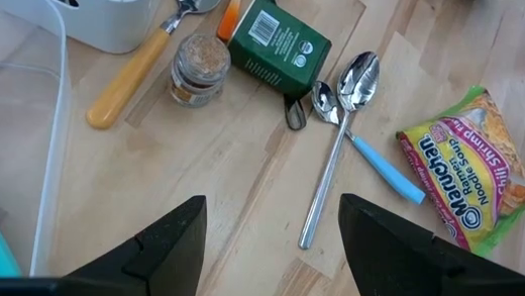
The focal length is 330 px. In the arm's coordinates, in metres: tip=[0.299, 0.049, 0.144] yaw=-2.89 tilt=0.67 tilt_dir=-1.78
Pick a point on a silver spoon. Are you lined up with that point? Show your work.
Silver spoon: at (400, 183)
Where the gripper would land, going straight down: (192, 221)
Gap right in the picture ≈ 0.199 m
Gap up in the picture ≈ 0.037 m
Picture right, in the arm's axes = (cos(yaw), sin(yaw)) = (cos(-2.89), sin(-2.89)) = (-0.969, -0.249)
Picture up, in the arm's axes = (-sin(yaw), cos(yaw)) = (0.249, -0.969)
Move = gap right × picture right + gap up × picture up = 0.199 × (-0.969, -0.249) + 0.037 × (0.249, -0.969) = (-0.184, -0.085) m
New position = tip + move = (0.299, 0.049) + (-0.184, -0.085) = (0.115, -0.036) m
Distance to move = √((-0.184)² + (-0.085)²) = 0.203 m
Lined up (within 0.02 m)? 0.203 ≥ 0.02, so no
